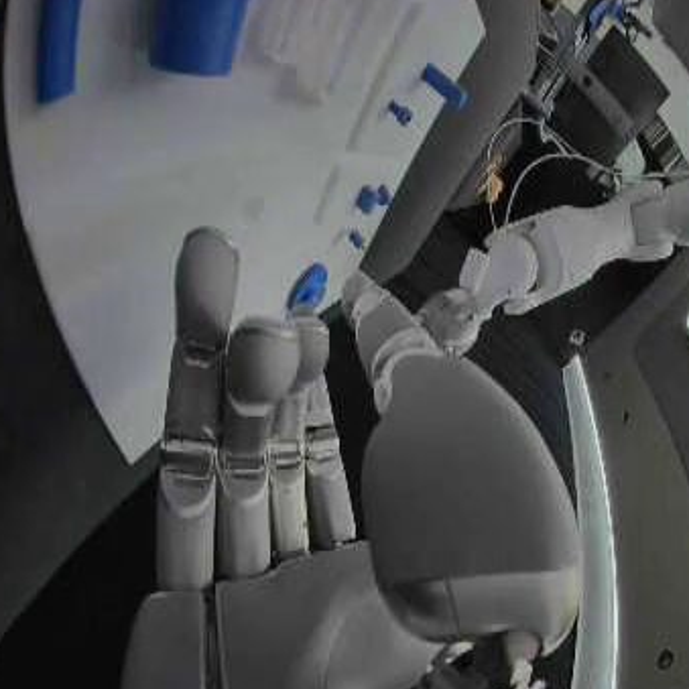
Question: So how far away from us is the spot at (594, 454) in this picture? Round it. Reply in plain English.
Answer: Its depth is about 1.5 m.

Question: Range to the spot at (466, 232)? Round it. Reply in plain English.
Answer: 2.7 m from the camera.

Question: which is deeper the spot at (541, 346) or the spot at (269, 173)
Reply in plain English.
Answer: The spot at (541, 346), it's more distant.

